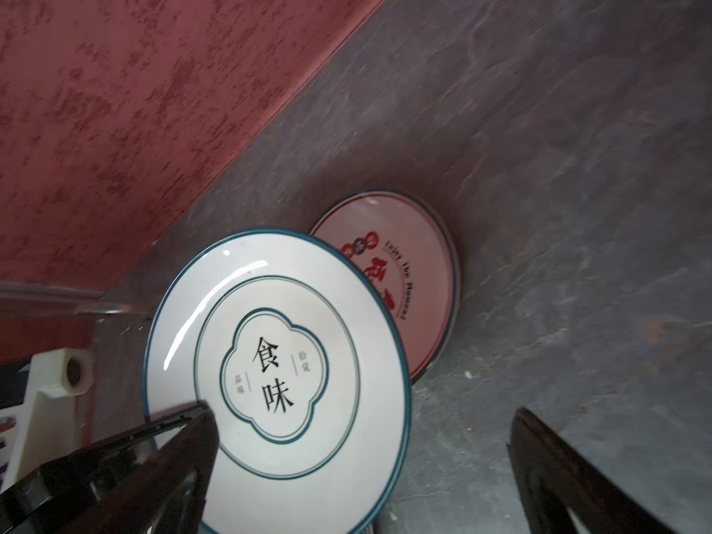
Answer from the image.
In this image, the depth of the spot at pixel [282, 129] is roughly 47.5 cm.
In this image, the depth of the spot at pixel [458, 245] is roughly 28.3 cm.
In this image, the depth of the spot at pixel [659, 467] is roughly 18.7 cm.
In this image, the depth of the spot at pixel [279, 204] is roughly 44.7 cm.
